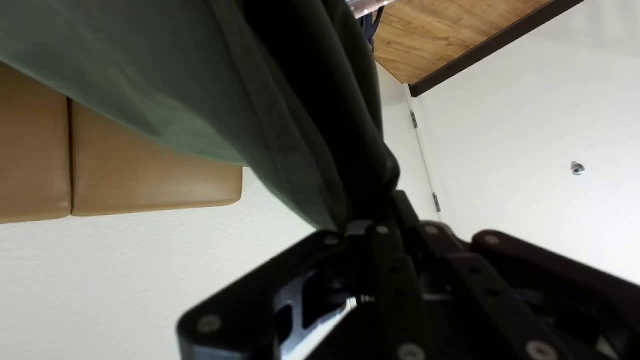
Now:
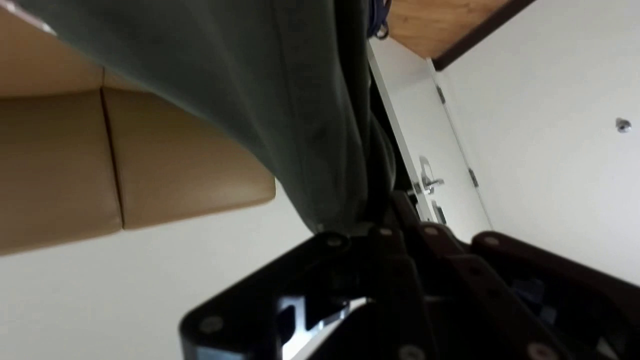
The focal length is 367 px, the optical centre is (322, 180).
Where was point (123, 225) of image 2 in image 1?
[71, 210]
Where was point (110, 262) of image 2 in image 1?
[51, 250]
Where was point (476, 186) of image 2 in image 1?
[438, 210]
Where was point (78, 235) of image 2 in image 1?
[18, 216]
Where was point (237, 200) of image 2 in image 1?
[200, 199]
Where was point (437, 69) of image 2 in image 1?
[413, 95]
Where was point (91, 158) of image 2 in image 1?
[46, 135]
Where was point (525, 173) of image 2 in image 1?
[485, 204]
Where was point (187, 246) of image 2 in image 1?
[141, 241]
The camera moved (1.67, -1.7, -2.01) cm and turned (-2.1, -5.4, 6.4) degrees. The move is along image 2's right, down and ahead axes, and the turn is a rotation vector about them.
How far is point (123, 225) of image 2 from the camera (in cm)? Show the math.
Match in image 1: (71, 210)
Lens distortion: small
With the camera's turn undone = (71, 210) rotated by (2.1, 5.4, -6.4) degrees = (123, 219)
Parallax in y = 219 - 225 = -6 px, too small to triangulate
Estimated depth: about 126.8 cm
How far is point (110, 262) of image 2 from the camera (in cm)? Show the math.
Match in image 1: (51, 250)
Lens distortion: small
With the camera's turn undone = (51, 250) rotated by (2.1, 5.4, -6.4) degrees = (111, 258)
Parallax in y = 258 - 262 = -4 px, too small to triangulate
Estimated depth: about 126.7 cm
